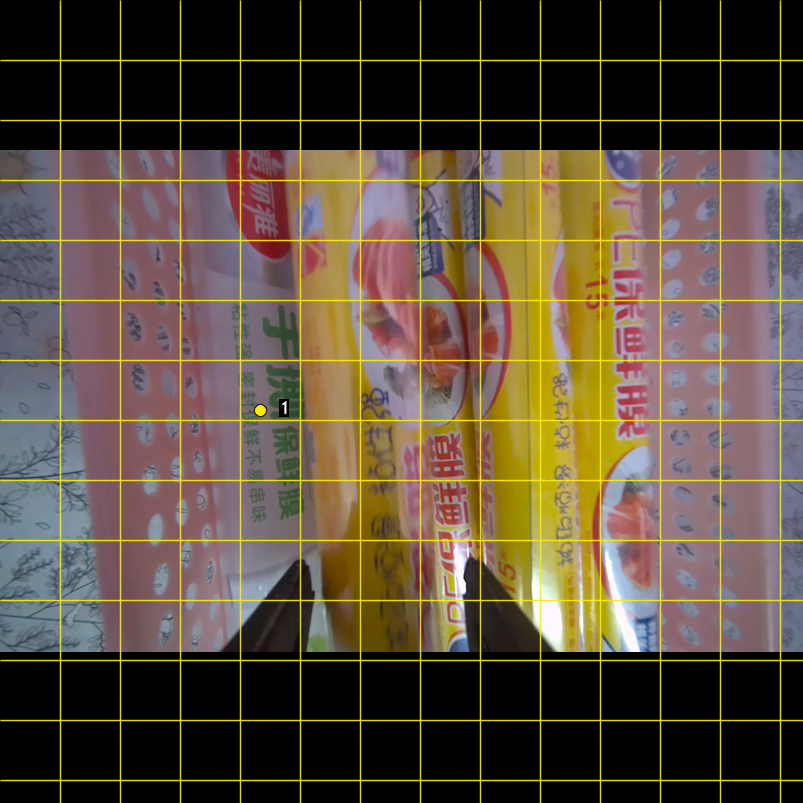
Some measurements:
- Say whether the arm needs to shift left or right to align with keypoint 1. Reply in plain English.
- To line up with keypoint 1, the gripper must shift left.
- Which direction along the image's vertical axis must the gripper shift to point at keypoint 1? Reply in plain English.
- In the camera picture, the vertical way to aim at keypoint 1 is up.
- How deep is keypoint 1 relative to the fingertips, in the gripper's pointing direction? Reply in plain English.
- Along the tool axis, keypoint 1 sits beyond the tool tip by 36 millimeters.
